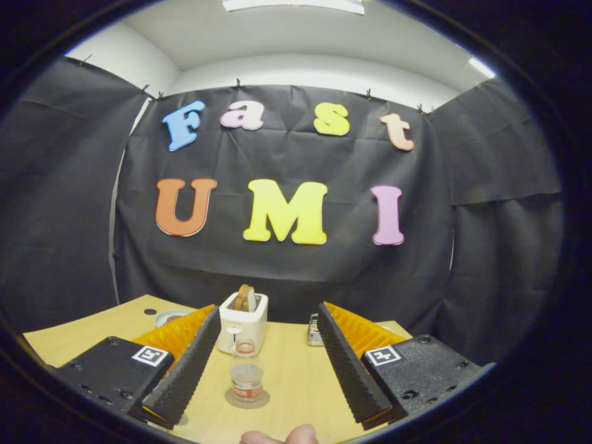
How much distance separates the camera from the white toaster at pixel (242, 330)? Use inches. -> 16.4 in.
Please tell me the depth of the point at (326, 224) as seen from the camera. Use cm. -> 84.1 cm.
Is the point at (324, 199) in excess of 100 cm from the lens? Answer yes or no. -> No.
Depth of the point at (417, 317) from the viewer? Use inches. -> 30.0 in.
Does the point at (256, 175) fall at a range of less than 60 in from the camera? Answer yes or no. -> Yes.
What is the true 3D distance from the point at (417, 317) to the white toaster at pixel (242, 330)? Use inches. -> 33.6 in.
